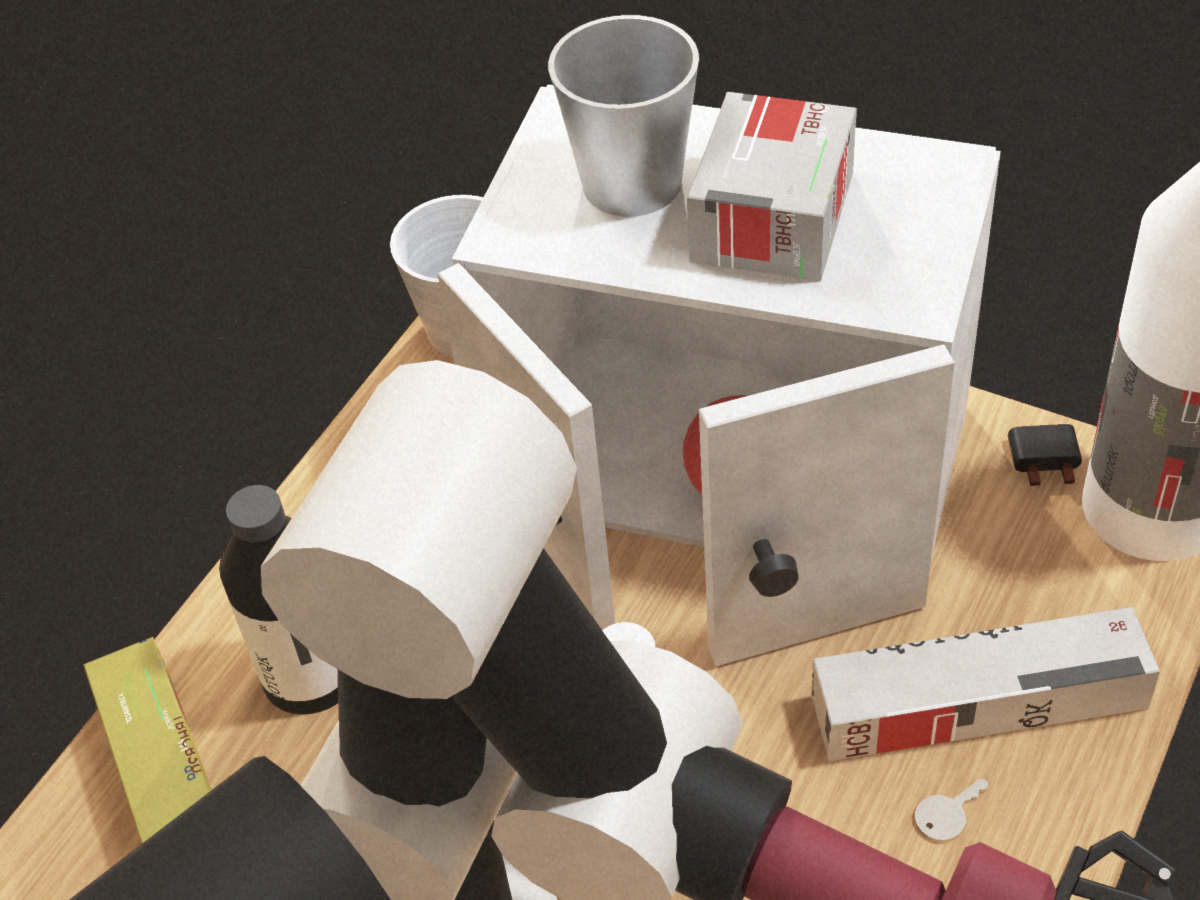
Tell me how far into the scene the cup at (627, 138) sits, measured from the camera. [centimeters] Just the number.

96.1

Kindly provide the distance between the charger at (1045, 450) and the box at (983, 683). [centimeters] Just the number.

20.7

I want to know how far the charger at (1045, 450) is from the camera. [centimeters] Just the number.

115.0

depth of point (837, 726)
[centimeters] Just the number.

100.0

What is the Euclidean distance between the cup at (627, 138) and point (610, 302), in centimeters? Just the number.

27.2

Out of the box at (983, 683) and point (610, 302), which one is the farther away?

point (610, 302)

